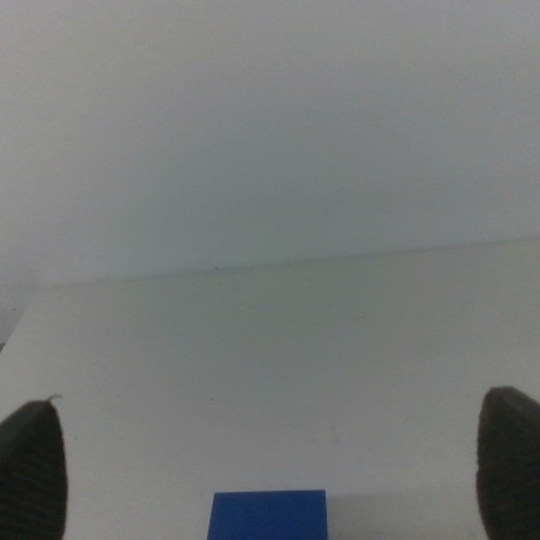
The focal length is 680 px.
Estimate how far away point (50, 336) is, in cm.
57.2
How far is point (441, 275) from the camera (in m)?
0.60
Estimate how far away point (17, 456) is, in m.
0.10
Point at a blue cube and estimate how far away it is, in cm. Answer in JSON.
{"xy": [254, 515], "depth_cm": 29.1}
